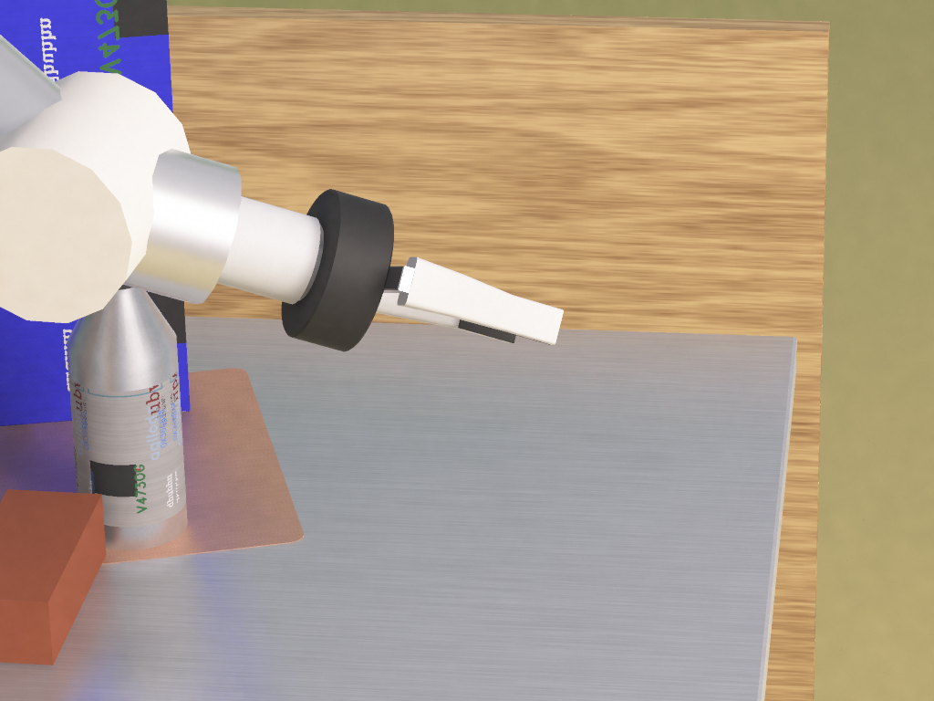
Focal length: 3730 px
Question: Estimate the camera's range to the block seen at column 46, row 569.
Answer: 6.7 ft

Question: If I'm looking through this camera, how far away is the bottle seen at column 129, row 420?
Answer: 6.9 ft

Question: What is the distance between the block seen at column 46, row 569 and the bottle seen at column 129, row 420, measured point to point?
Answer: 0.4 ft

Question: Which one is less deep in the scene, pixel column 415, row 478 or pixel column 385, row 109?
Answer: Pixel column 415, row 478

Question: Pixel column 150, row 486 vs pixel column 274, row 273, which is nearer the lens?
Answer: Pixel column 274, row 273

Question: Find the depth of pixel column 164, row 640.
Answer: 6.7 ft

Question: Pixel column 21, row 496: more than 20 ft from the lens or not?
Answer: No

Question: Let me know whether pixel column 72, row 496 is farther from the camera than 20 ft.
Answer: No

